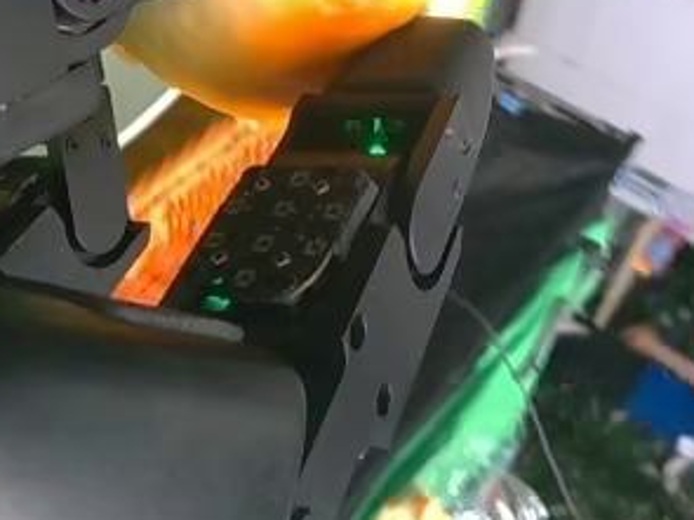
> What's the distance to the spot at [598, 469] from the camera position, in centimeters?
427.7 centimeters
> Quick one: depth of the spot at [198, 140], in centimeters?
31.3 centimeters
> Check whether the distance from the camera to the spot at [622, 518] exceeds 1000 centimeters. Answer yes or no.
No
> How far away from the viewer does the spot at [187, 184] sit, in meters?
0.312 meters
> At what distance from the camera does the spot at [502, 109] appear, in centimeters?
123.0 centimeters
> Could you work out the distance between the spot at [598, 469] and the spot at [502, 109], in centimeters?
338.3 centimeters
